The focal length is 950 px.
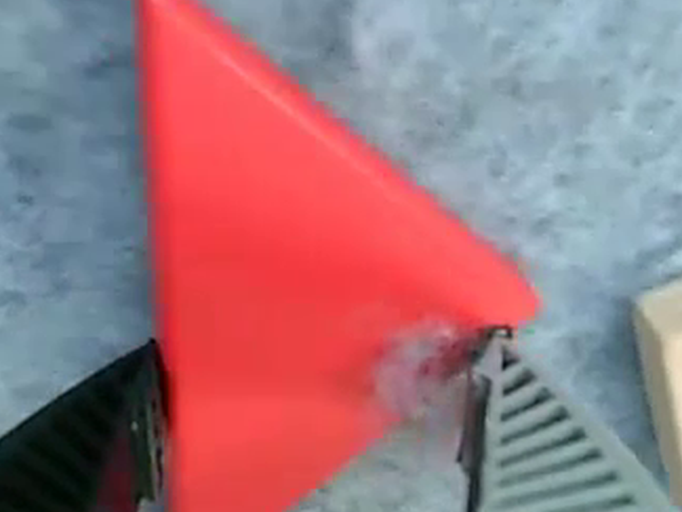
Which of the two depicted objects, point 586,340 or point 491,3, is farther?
point 586,340

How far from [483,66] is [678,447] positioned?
6.7cm

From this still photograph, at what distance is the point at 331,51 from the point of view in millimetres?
90

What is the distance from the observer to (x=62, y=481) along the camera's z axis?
0.100 metres

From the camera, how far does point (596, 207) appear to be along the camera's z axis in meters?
0.110

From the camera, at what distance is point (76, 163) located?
0.090 m

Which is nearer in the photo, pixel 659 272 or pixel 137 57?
pixel 137 57

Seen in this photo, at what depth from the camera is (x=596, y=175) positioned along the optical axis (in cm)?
10.7

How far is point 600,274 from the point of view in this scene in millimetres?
117

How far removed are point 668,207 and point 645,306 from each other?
1.4cm

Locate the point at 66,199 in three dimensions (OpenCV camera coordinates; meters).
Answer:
(-0.027, -0.006, 0.092)

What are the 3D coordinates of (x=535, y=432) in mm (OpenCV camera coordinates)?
(21, 19, 106)

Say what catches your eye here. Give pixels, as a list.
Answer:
- red triangle (276, 215)

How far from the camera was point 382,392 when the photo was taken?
12.3 centimetres

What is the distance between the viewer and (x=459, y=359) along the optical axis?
0.398 feet

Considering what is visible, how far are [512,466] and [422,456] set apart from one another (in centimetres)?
3.2

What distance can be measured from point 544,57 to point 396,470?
6.2 cm
